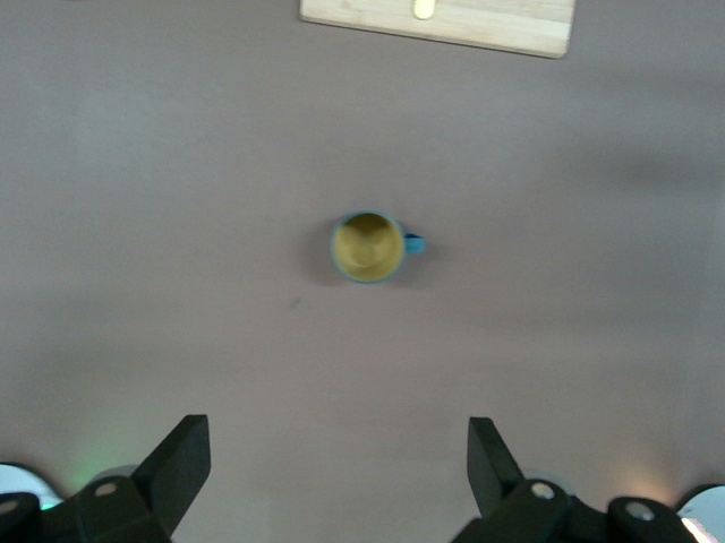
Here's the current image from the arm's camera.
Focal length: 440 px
Given the gripper's current pointing direction, how far ahead of the fingertips is the cup? In centimetres, please. Roughly is fine. -> 37 cm
What is the vertical displacement of the cup from the gripper axis in the tool frame? In centimetres, please. Roughly is fine. -> up: 7 cm
